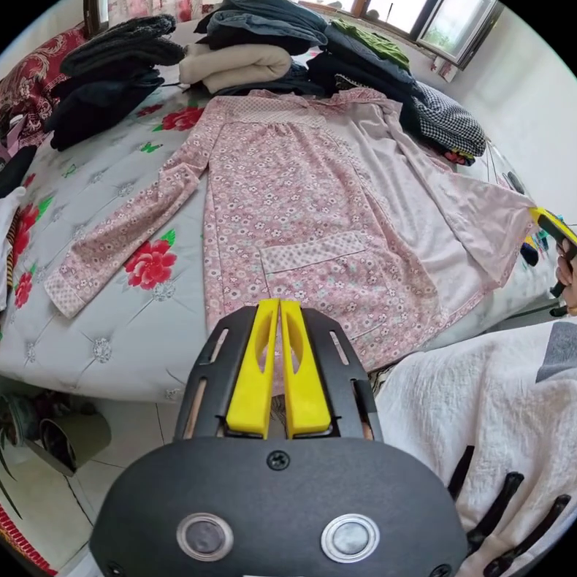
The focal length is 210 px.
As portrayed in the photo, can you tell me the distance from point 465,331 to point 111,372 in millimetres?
534

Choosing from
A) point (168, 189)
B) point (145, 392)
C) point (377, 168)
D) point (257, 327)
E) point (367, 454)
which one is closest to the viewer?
point (367, 454)

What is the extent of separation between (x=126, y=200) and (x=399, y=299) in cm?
44.0

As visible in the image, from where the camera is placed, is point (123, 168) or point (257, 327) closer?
point (257, 327)

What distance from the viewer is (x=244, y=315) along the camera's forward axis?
103mm

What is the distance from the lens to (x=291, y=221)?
27.2 cm

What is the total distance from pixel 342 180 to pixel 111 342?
0.411 meters

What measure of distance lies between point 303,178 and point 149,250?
25.1 cm

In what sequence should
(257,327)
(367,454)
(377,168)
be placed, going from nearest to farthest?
1. (367,454)
2. (257,327)
3. (377,168)

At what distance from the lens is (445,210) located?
34.1 cm

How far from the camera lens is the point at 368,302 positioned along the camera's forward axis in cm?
24.9

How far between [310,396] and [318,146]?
16.31 inches

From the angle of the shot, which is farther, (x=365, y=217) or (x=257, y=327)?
(x=365, y=217)

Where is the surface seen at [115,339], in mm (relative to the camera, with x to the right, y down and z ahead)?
(-211, 58, 190)

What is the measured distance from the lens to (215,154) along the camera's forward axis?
11.38 inches

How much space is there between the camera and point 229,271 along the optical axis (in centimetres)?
23.9

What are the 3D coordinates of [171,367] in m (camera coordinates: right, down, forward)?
(-0.131, 0.087, 0.196)

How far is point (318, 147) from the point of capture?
13.24 inches

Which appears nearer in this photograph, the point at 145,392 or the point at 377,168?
the point at 145,392

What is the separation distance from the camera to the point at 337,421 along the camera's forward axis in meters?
0.058

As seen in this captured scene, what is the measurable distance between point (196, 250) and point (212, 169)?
0.467 ft

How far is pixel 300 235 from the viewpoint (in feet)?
0.878

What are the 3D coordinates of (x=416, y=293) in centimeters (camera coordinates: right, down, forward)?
(18.7, 0.6, 26.6)
